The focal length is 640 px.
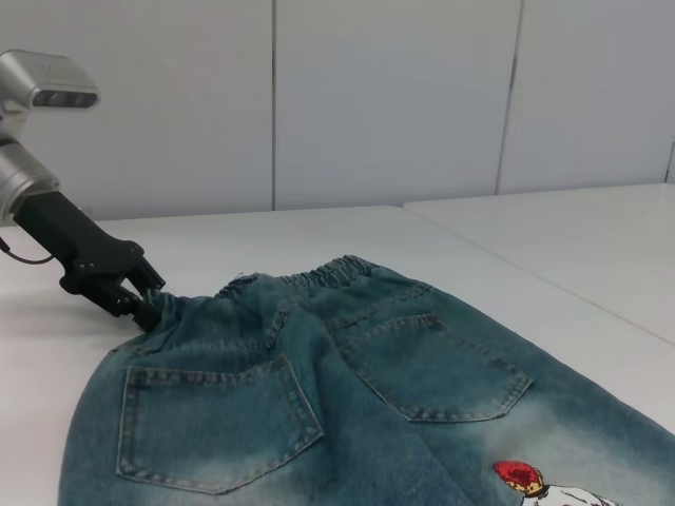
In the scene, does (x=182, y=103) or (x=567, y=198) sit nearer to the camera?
(x=182, y=103)

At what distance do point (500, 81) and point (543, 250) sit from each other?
0.331m

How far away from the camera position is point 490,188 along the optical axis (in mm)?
1096

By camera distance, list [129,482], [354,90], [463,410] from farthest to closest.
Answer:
1. [354,90]
2. [463,410]
3. [129,482]

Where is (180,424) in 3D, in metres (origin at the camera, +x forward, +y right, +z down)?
(0.424, -0.108, 0.112)

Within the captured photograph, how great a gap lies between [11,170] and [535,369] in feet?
1.494

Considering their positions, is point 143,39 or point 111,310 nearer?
point 111,310

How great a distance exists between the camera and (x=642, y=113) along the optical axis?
1.158 m

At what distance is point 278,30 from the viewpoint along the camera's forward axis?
860 millimetres

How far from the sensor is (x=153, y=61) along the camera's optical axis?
82.0 cm

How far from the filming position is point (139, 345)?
51.6 centimetres

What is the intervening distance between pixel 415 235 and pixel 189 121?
1.121 feet

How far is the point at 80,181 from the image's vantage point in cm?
84.5

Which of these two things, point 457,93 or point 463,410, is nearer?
point 463,410

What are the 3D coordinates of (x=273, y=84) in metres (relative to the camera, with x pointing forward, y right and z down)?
(0.887, -0.098, -0.235)

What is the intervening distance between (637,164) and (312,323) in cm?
90.7

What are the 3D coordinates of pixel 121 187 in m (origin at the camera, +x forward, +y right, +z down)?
(0.866, -0.300, -0.091)

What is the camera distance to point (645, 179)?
122.6 cm

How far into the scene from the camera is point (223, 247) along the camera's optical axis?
78.3cm

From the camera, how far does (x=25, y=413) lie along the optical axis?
429mm

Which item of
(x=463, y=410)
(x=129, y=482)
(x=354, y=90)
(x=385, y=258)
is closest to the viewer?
(x=129, y=482)

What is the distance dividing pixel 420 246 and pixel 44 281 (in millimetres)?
436

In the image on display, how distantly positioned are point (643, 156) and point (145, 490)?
111.7 centimetres
